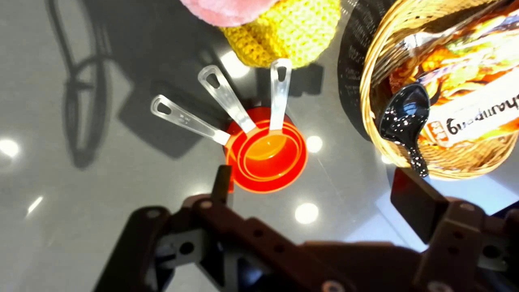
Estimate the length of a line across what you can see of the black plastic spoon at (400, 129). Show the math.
Physical size: about 4.6 cm
Opposite edges: (378, 128), (421, 130)
Size in the image = sqrt((421 - 378)^2 + (130 - 128)^2) = 43 px
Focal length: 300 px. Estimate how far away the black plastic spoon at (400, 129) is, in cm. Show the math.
Distance = focal length * physical size / size in the image = 300 * 4.6 / 43 = 32.1 cm
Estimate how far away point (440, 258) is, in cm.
8.0
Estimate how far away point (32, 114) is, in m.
0.308
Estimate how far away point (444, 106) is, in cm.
31.5
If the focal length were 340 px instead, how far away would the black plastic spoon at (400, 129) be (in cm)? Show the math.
Distance = focal length * physical size / size in the image = 340 * 4.6 / 43 = 36.4 cm
